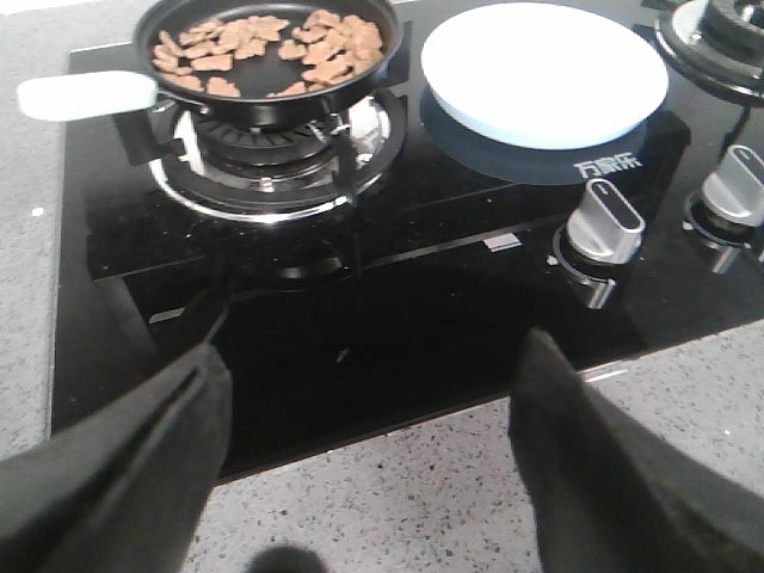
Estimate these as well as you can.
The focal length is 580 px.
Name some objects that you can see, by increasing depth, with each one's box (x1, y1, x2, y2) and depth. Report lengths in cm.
- black gas stove: [51, 0, 764, 478]; 34.2 cm
- brown food piece: [267, 81, 307, 98]; 35.8 cm
- brown food piece: [162, 74, 203, 92]; 36.0 cm
- brown food piece: [207, 76, 241, 97]; 36.1 cm
- brown food piece: [152, 58, 179, 74]; 36.1 cm
- brown food piece: [301, 58, 350, 84]; 36.8 cm
- black frying pan: [134, 0, 402, 127]; 37.0 cm
- brown food piece: [153, 44, 177, 63]; 37.1 cm
- brown food piece: [191, 54, 233, 72]; 37.6 cm
- brown food piece: [159, 30, 183, 57]; 37.9 cm
- brown food piece: [302, 41, 340, 64]; 38.3 cm
- brown food piece: [278, 39, 307, 61]; 38.5 cm
- brown food piece: [346, 23, 382, 60]; 38.7 cm
- brown food piece: [234, 38, 266, 60]; 38.8 cm
- brown food piece: [184, 39, 216, 60]; 38.8 cm
- brown food piece: [178, 30, 207, 47]; 39.3 cm
- brown food piece: [324, 29, 349, 50]; 39.3 cm
- brown food piece: [291, 26, 328, 44]; 39.8 cm
- white plate: [421, 2, 668, 149]; 47.3 cm

